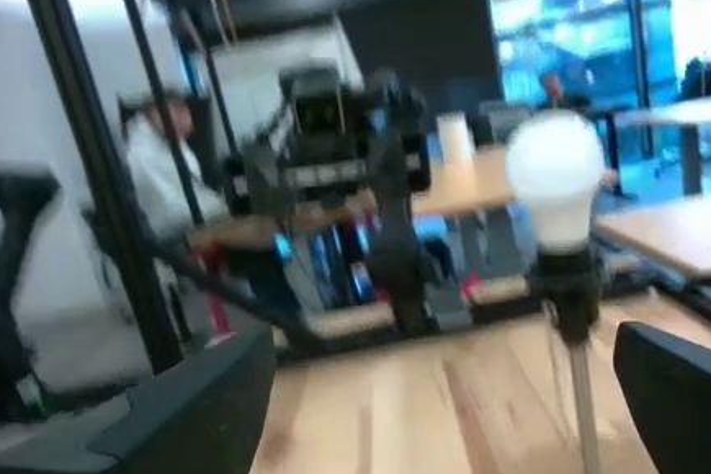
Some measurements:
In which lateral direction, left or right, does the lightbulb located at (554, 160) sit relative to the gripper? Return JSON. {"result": "right"}
